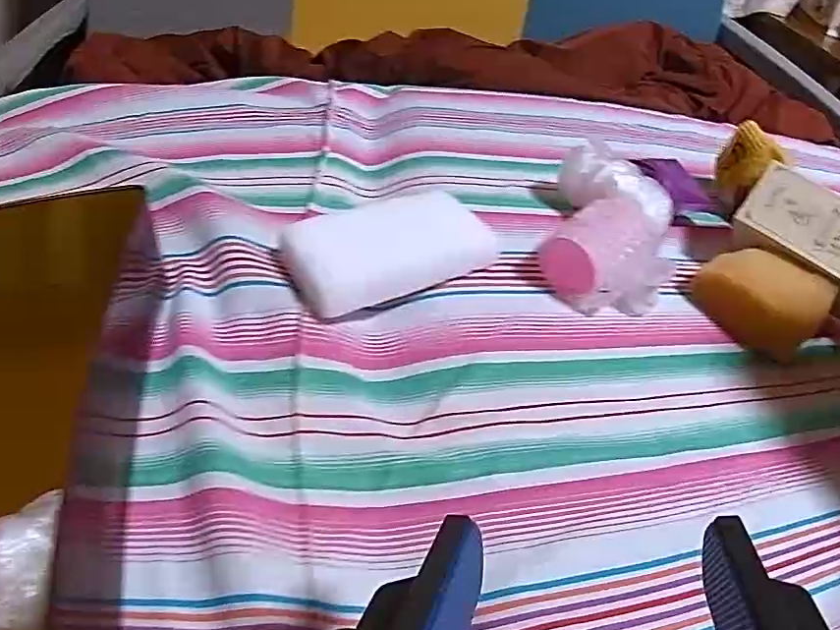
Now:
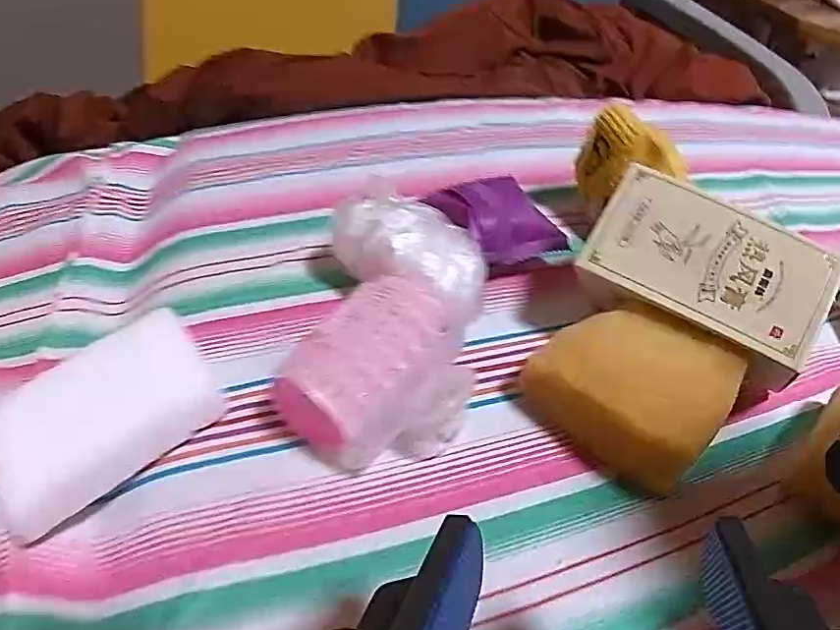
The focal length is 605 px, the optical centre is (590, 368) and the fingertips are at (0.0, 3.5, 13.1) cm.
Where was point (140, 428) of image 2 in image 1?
[438, 258]
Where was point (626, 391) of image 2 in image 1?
[767, 290]
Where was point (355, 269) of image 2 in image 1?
[576, 197]
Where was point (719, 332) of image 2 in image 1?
[825, 269]
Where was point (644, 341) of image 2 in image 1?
[777, 267]
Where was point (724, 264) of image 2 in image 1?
[830, 230]
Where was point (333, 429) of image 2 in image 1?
[589, 278]
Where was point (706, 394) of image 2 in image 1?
[815, 302]
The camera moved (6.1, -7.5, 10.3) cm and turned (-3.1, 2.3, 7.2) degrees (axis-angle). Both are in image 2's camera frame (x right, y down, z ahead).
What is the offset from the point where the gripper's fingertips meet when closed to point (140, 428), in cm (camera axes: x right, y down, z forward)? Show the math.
Same point in image 1: (438, 258)
Lens distortion: too large to triangulate
Estimated depth ≈ 15.8 cm
Right of the camera ≈ -14.8 cm
Down from the camera ≈ 2.0 cm
Offset = (right, down, depth) − fingertips = (-14.8, 2.0, 15.8) − (0.0, 3.5, 13.1) = (-14.8, -1.5, 2.7) cm
Would closing now pinch that exact spot? no
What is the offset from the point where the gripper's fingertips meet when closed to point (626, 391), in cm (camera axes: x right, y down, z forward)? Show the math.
Same point in image 1: (767, 290)
Lens distortion: small
With the camera's turn undone = (767, 290) rotated by (3.1, -2.3, -7.2) degrees = (729, 237)
Parallax in y = 237 − 391 = -154 px
Pixels from centre = 237 − 368 = -131 px
Depth = (focal length × move down − pixels from centre × move ahead) / parallax = (605 × (-7.5) − (-131) × 10.3) / (-154) = (-4537.5 − (-1349.3)) / (-154) = -3188.2 / (-154) = 20.7 cm
Right of the camera = (x − centre x) × depth / focal length = (626 − 590) × 20.7 / 605 = 1.2 cm
Down from the camera = (y − centre y) × depth / focal length = (391 − 368) × 20.7 / 605 = 0.8 cm
Offset = (right, down, depth) − fingertips = (1.2, 0.8, 20.7) − (0.0, 3.5, 13.1) = (1.2, -2.7, 7.6) cm
Would closing now pinch that exact spot? no
